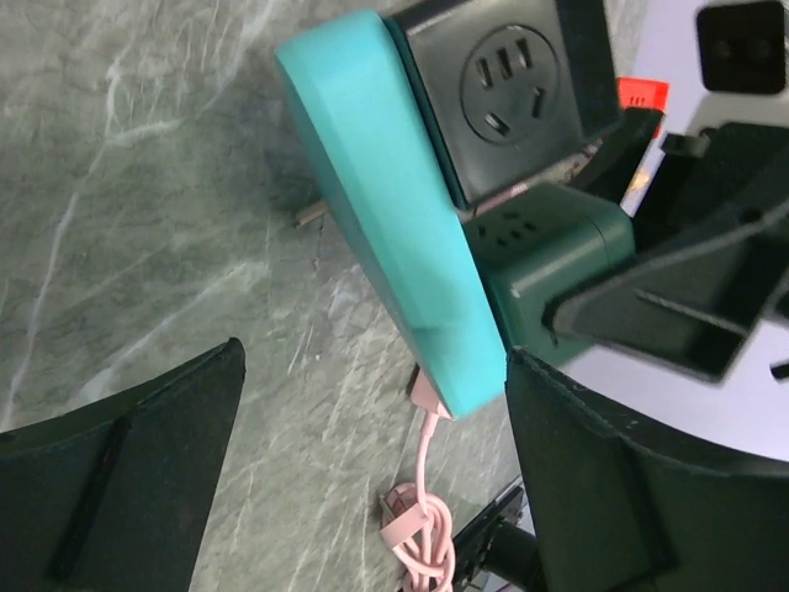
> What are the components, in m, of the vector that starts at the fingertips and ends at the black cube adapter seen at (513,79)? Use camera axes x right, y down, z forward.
(0.041, -0.081, -0.010)
